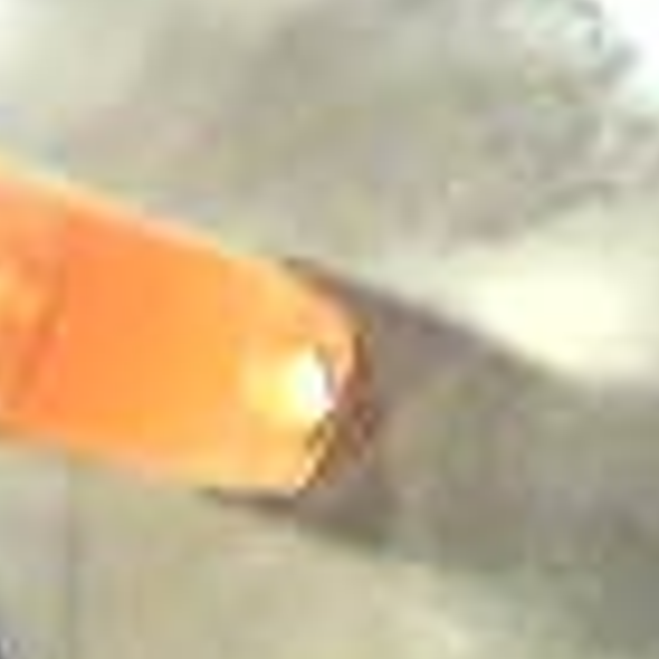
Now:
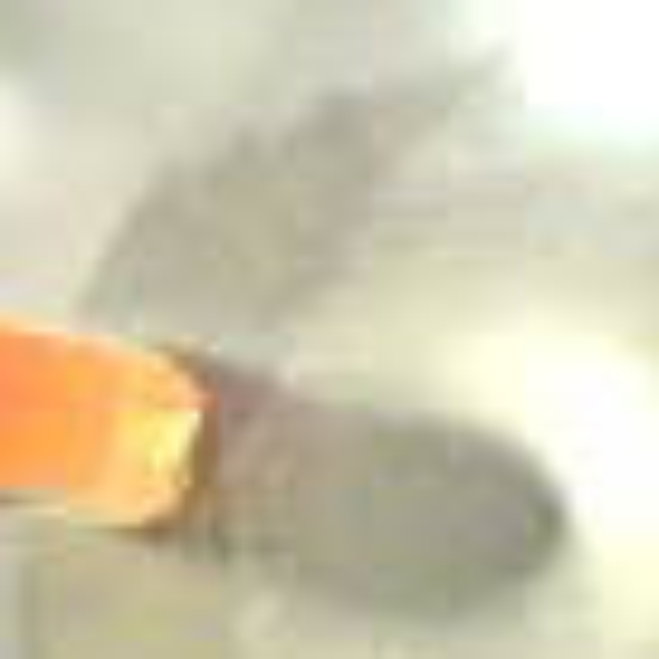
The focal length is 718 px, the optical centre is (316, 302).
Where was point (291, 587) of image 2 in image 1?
[469, 608]
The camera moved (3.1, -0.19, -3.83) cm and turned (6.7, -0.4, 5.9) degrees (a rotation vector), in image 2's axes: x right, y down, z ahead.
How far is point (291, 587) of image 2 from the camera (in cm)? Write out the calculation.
Match in image 1: (469, 608)
Lens distortion: too large to triangulate
Estimated depth ~ 12.5 cm
